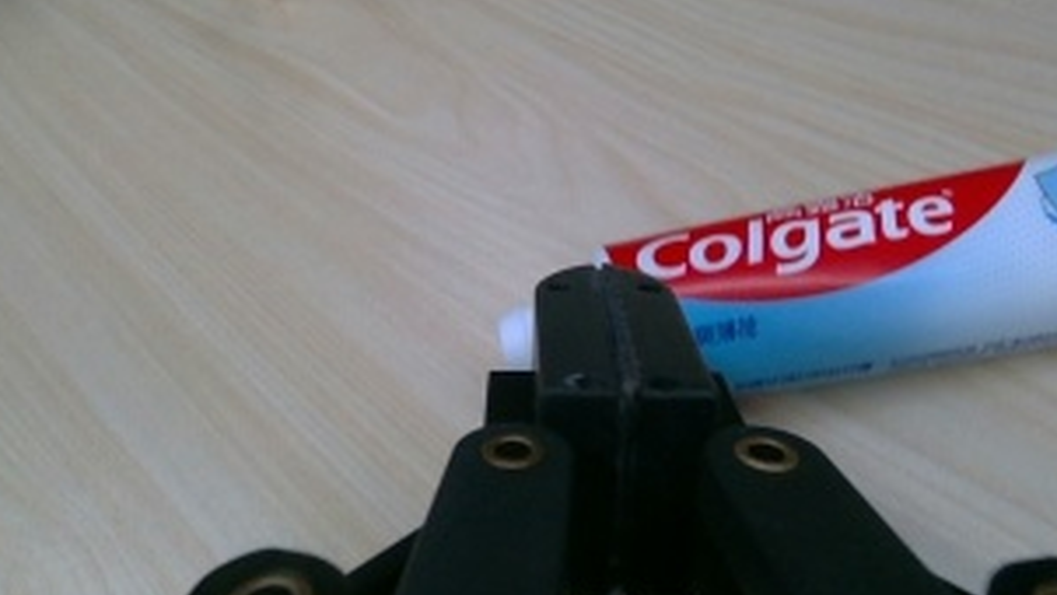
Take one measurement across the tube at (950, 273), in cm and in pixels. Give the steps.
Actual size ≈ 3.9 cm
Edge pixels: (930, 181), (968, 356)
Size in pixels = sqrt((968 - 930)^2 + (356 - 181)^2) = 179 px
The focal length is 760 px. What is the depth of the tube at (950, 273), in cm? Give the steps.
Depth = focal length * actual size / size in pixels = 760 * 3.9 / 179 = 16.6 cm
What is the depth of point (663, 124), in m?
0.23
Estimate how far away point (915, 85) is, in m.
0.23
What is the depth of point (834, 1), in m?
0.25
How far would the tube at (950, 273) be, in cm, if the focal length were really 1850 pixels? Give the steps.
Depth = focal length * actual size / size in pixels = 1850 * 3.9 / 179 = 40.3 cm
